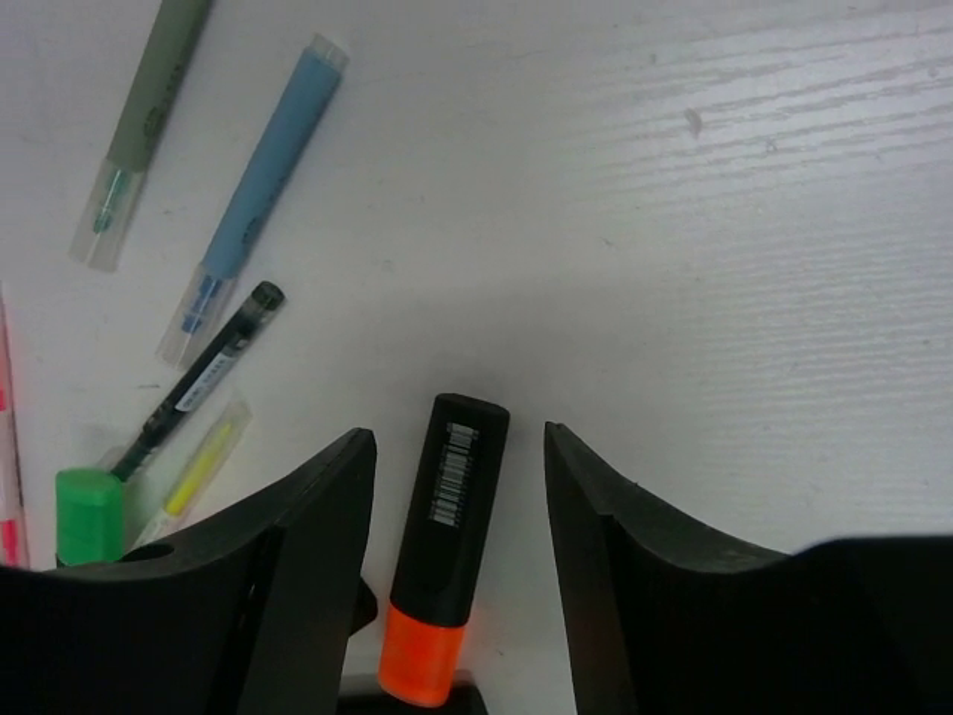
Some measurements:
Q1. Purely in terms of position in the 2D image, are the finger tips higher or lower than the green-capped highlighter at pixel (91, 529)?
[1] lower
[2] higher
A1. [2]

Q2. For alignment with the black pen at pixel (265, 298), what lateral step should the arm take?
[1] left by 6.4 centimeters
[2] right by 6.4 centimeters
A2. [1]

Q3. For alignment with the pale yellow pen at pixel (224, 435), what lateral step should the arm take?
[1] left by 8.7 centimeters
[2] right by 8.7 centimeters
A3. [1]

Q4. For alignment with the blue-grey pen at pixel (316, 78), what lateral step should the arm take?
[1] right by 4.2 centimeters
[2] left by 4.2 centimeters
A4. [2]

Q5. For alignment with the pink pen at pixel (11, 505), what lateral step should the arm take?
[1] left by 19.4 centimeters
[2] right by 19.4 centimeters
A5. [1]

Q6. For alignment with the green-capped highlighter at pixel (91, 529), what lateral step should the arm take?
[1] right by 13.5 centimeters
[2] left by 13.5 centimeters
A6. [2]

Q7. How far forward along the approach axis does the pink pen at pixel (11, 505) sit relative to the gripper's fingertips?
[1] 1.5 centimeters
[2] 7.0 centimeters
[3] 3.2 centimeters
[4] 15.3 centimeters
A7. [3]

